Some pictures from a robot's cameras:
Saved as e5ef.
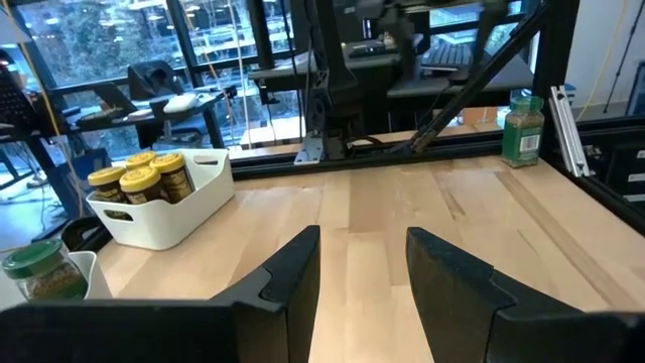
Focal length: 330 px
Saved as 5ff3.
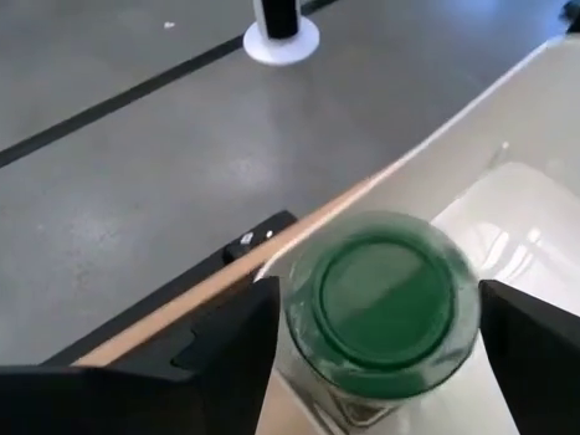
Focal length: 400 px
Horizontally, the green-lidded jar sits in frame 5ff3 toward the right.
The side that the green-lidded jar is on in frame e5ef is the right.
